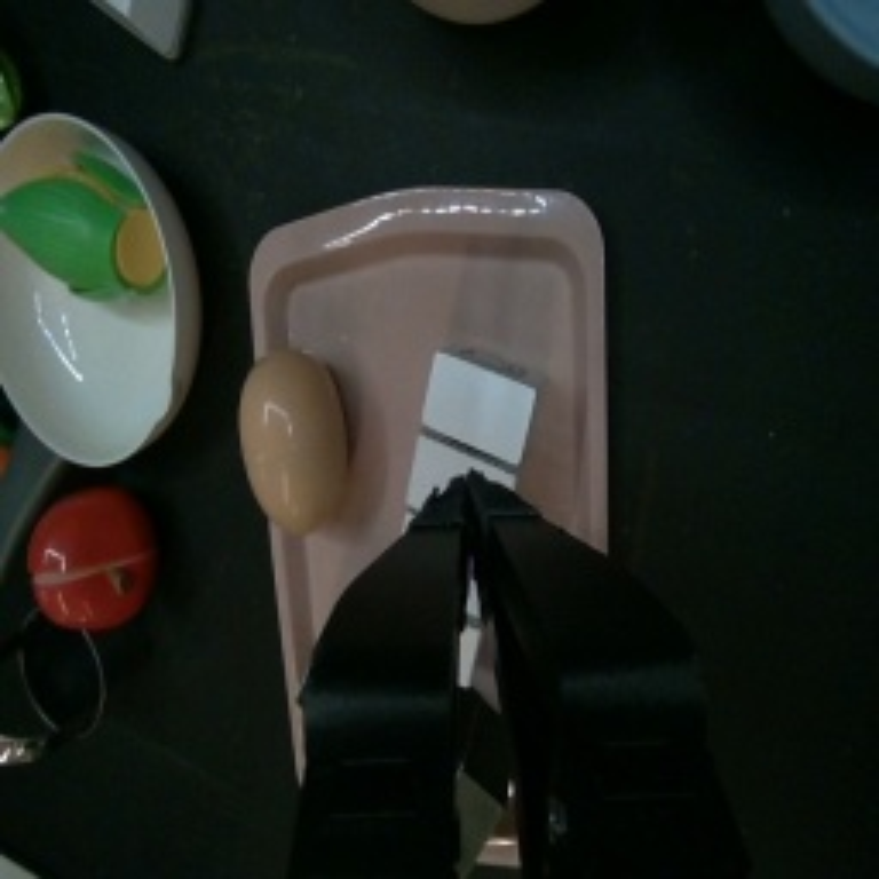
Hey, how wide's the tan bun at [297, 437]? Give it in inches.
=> Approx. 1.7 in
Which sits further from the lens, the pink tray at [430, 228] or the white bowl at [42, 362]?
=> The white bowl
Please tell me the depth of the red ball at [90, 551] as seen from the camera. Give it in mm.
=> Approx. 263 mm
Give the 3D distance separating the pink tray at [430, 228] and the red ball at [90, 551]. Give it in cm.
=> Approx. 20.4 cm
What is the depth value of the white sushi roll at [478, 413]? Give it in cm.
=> Approx. 19.6 cm
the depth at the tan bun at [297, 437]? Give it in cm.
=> Approx. 22.1 cm
